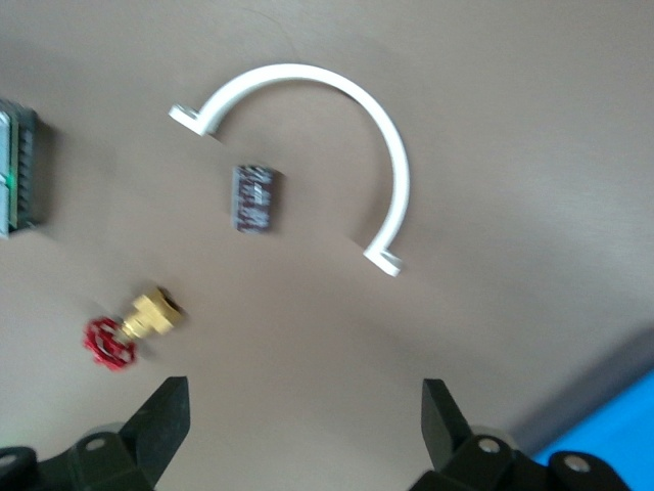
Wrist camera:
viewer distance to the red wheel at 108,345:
342 millimetres
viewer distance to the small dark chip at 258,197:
287 millimetres
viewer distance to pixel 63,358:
393 millimetres
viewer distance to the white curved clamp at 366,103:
260 millimetres
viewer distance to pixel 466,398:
352 millimetres
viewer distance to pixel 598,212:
288 millimetres
